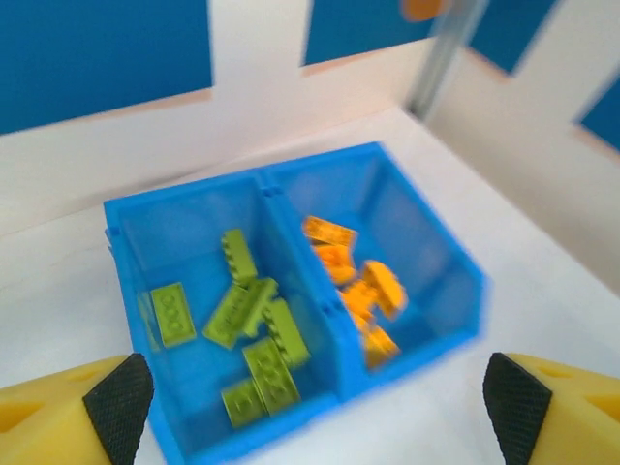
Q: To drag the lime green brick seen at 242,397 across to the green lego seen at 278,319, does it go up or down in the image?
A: Up
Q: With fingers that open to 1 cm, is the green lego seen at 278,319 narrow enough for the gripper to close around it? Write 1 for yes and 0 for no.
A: 0
